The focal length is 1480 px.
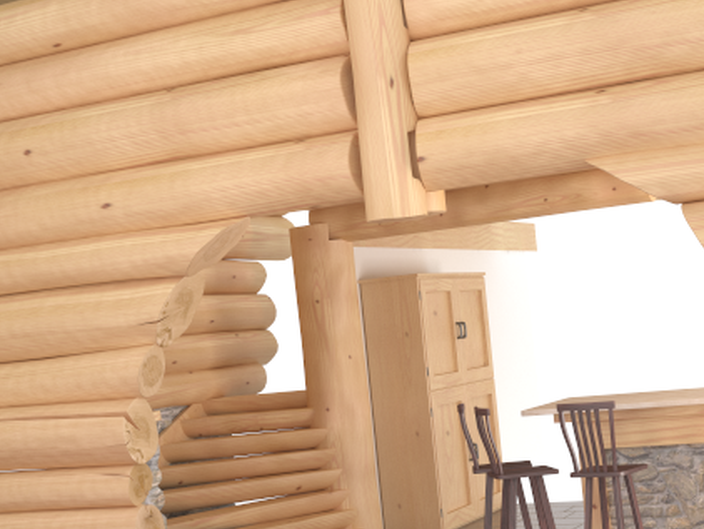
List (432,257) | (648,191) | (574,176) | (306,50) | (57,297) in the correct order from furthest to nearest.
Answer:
(432,257), (574,176), (57,297), (306,50), (648,191)

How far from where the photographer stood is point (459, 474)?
1410cm

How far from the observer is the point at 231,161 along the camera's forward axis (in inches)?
381

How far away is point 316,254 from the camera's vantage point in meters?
13.0

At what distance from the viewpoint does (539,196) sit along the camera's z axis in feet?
40.2

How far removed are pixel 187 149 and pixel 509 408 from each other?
27.5 feet

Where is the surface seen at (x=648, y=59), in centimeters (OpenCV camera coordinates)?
(167, -115, 858)

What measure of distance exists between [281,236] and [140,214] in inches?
199

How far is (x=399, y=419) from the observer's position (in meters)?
13.7

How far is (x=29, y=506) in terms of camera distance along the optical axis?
1037 centimetres

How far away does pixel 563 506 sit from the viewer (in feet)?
48.1

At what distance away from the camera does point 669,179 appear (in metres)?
8.50

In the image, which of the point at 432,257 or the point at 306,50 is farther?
the point at 432,257

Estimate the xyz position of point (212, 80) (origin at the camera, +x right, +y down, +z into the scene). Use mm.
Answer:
(-925, -1210, 9867)

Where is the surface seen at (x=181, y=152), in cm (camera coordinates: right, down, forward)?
(-114, -74, 991)

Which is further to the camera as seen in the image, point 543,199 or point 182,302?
point 543,199

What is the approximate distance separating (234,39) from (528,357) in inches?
367

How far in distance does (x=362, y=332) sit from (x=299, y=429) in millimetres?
1232

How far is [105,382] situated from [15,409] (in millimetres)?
811

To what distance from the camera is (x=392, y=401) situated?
13686 millimetres

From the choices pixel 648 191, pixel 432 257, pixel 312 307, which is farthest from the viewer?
pixel 432 257

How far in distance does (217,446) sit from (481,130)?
16.3 feet
